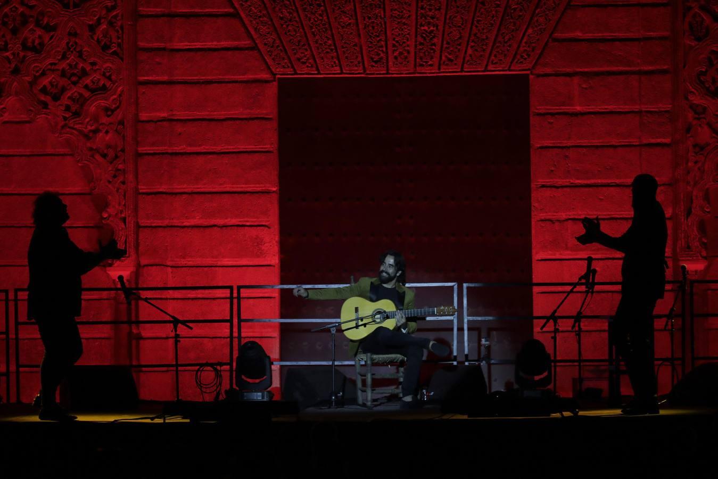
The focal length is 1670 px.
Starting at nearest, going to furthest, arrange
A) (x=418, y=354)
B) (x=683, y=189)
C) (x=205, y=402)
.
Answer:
1. (x=205, y=402)
2. (x=418, y=354)
3. (x=683, y=189)

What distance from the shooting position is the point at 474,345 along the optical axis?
57.8 feet

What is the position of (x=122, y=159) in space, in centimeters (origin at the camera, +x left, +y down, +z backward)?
(251, -84, -1772)

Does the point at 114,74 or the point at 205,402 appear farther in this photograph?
the point at 114,74

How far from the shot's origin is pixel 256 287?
1553 cm

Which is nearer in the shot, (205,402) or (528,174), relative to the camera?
(205,402)

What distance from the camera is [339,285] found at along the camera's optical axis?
1550 centimetres

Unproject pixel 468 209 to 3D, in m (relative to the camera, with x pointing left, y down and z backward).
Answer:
(-1.18, -0.32, -18.06)

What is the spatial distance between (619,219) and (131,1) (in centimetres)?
562

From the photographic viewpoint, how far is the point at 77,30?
58.0ft

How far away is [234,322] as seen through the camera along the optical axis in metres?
17.5

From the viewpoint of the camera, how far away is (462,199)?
18.1 meters

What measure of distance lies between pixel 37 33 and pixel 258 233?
10.4 ft

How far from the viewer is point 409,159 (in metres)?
18.1

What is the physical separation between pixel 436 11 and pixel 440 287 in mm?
2958

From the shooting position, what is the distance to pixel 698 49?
1712 cm

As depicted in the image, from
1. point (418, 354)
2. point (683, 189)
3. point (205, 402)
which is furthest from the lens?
point (683, 189)

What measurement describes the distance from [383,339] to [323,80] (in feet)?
15.7

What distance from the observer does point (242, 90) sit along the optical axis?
18.0 metres

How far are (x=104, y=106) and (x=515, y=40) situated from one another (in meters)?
4.39

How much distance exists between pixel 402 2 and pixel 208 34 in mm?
2225

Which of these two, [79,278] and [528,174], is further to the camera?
[528,174]

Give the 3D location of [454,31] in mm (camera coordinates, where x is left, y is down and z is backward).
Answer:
(-996, -2160, -17406)
